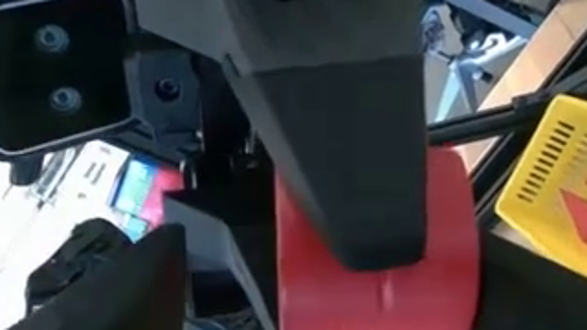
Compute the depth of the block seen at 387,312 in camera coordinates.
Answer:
around 89 mm
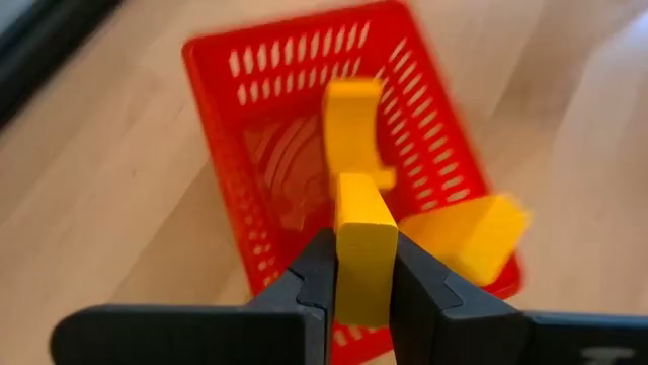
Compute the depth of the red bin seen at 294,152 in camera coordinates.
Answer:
around 204 mm
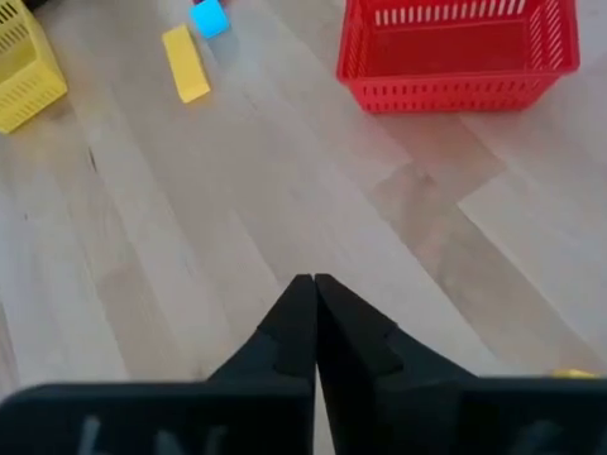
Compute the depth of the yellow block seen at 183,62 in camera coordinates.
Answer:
around 397 mm
